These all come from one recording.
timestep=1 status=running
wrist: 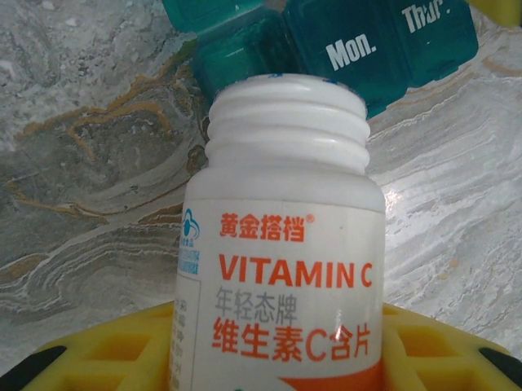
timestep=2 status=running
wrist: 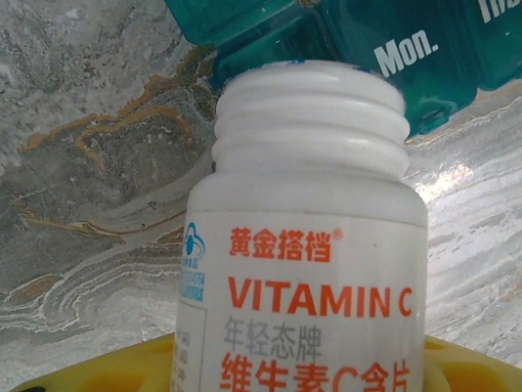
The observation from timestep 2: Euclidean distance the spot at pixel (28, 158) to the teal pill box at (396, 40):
9.8 centimeters
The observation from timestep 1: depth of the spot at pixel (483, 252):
14.6 centimeters
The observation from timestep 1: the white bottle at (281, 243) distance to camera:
5.6 centimeters
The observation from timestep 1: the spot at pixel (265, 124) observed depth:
6.3 centimeters
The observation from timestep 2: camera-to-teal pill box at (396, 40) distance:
8.7 centimeters
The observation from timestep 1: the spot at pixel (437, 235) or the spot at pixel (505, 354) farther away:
the spot at pixel (437, 235)
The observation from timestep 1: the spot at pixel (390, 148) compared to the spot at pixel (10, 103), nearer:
the spot at pixel (10, 103)
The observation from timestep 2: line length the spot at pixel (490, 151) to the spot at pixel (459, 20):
5.3 centimeters
